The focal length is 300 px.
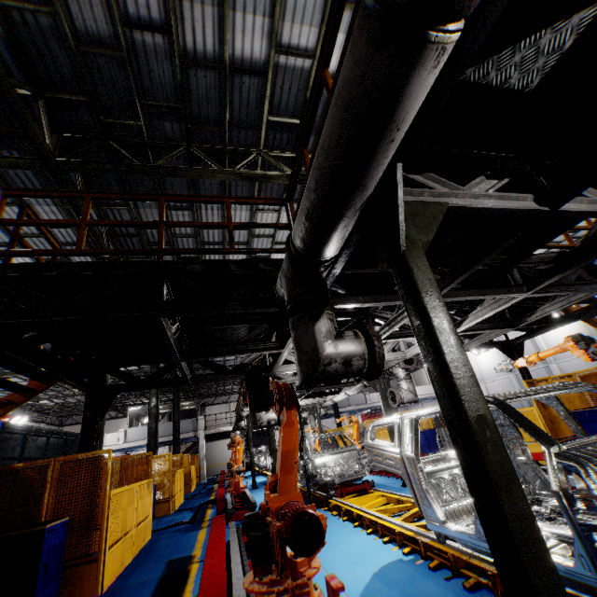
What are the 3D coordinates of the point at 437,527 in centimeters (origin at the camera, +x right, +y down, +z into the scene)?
(166, 273, 355)

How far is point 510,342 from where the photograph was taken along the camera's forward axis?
993 centimetres

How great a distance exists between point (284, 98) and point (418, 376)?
42.5m

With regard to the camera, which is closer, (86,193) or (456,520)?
(456,520)

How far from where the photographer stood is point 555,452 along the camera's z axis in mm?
2367

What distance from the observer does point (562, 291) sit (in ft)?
18.3

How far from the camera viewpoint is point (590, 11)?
7.22ft

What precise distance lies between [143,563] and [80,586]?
145 centimetres

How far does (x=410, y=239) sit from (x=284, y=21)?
6.37 meters

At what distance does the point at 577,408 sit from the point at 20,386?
14.2 m

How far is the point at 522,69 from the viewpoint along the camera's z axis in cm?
250

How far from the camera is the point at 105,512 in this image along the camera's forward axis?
5590mm

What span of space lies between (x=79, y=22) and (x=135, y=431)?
2929 centimetres

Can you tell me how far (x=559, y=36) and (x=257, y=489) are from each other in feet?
57.0

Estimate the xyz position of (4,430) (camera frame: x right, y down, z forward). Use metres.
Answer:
(-12.16, 5.45, 12.34)

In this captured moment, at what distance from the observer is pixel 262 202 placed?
504 centimetres

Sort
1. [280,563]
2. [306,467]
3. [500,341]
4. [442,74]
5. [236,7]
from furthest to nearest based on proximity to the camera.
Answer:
[500,341], [236,7], [306,467], [280,563], [442,74]

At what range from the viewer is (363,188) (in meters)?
2.08

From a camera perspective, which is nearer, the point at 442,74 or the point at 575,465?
the point at 442,74

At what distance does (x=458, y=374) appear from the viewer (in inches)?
69.0

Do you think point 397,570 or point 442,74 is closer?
point 442,74

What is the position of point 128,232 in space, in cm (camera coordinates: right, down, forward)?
(-591, -228, 1037)

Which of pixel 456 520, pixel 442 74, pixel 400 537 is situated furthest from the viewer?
pixel 400 537
